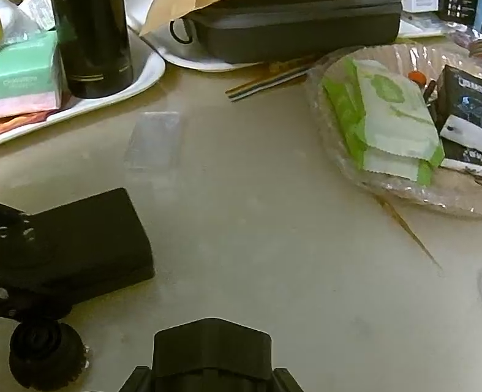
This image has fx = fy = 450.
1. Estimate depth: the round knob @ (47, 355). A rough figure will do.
20 cm.
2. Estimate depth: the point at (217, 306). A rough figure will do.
25 cm.
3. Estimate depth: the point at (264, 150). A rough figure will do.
35 cm.
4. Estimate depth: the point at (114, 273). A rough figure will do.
23 cm.
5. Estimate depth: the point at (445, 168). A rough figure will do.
32 cm.
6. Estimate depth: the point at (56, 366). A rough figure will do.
20 cm.
